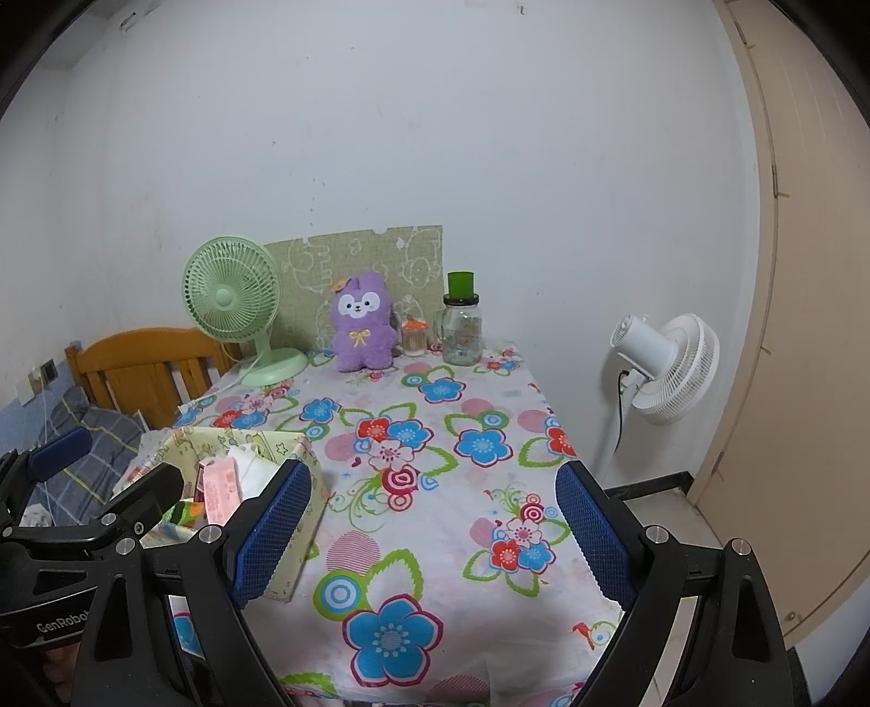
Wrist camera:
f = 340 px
<question>Which side of the pink packet located at (x=218, y=477) needs a block so the purple plush can't slide sideways into it, right or left, from the camera's view?</question>
<answer>right</answer>
<question>Which side of the purple plush, left or right from the camera's view, is nearer to the pink packet located at (x=218, y=477) for a hand to reach in?</question>
<answer>left</answer>
<question>Which of the pink packet located at (x=218, y=477) or the purple plush could the wrist camera touch with a shorter straight move?</question>
<answer>the pink packet</answer>
<question>With only the camera's flash as light, would the pink packet located at (x=218, y=477) receive more flash light than the purple plush?</question>
<answer>yes</answer>
<question>Swinging the camera left or right: which one points it more away from the box located at (x=188, y=445)?</question>
<answer>right</answer>
<question>Ranking the objects by how close they appear to the image's bottom edge, closest first, does the pink packet located at (x=218, y=477) rank above the purple plush?</question>
<answer>yes</answer>
